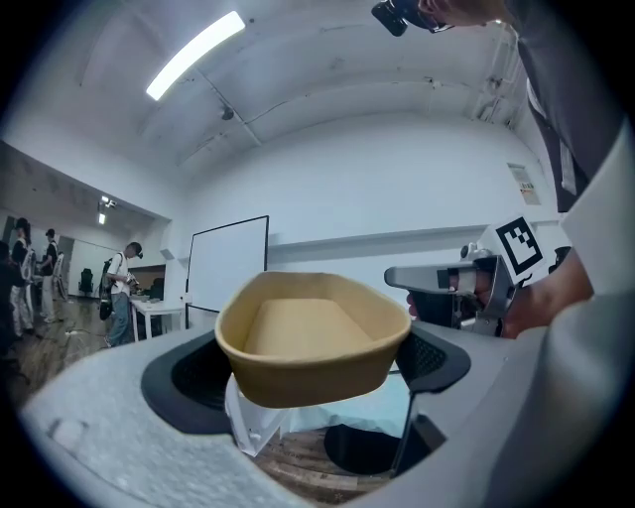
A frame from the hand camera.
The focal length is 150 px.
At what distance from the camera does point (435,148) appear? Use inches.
46.5
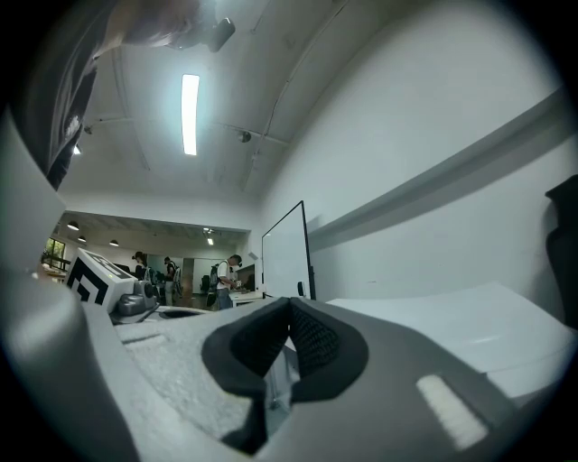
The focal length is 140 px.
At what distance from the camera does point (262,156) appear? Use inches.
90.7
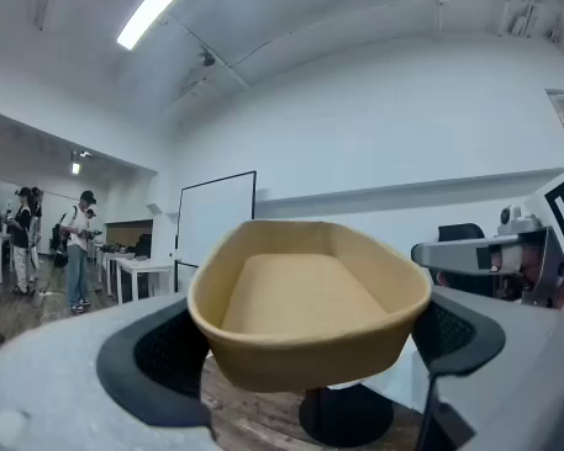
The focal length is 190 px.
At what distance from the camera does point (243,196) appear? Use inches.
66.4
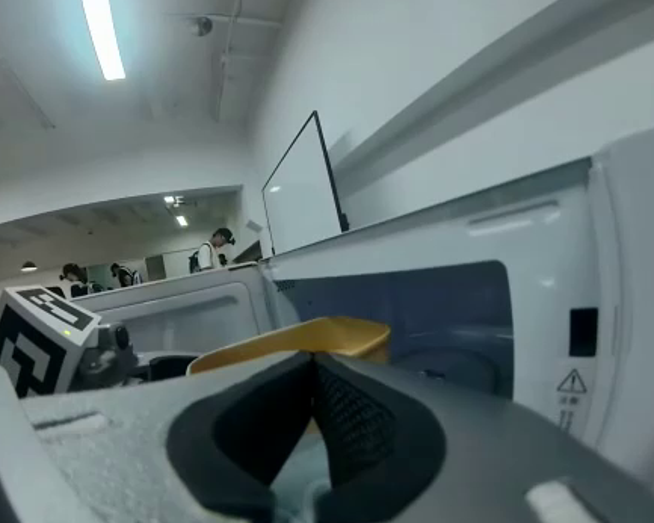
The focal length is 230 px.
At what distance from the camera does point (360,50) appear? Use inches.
34.2
